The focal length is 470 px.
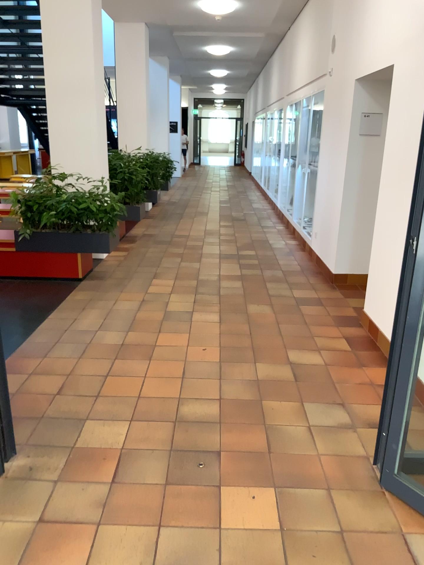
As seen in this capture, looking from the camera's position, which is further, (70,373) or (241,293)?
(241,293)

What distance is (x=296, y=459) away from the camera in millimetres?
2389

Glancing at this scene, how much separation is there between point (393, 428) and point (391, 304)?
160cm

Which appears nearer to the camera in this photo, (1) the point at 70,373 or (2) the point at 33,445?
(2) the point at 33,445

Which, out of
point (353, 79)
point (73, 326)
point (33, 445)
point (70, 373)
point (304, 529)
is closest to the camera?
point (304, 529)

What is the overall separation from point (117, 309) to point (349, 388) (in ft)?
7.35

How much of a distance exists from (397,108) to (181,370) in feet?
8.08

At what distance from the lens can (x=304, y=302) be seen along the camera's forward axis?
183 inches

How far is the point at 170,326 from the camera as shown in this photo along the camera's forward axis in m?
4.01

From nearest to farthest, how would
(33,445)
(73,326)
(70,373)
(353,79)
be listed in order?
(33,445), (70,373), (73,326), (353,79)

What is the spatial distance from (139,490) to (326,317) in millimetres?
2591

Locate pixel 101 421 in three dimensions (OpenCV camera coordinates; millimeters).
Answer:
(-617, 818, 2660)

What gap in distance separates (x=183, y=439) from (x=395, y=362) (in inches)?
45.8

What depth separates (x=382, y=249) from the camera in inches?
146

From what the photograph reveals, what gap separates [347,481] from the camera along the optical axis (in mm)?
2252

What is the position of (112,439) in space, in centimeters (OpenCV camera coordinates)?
(-52, 87, 251)

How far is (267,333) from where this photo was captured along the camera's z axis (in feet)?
12.9

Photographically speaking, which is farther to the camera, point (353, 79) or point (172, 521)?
point (353, 79)

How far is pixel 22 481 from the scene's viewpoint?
2.20 m

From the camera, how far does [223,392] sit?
3.00 m

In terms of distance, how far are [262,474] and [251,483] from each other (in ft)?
0.28

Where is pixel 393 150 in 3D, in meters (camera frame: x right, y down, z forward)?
(1.37, -0.95, 3.56)

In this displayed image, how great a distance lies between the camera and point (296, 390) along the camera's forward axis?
119 inches
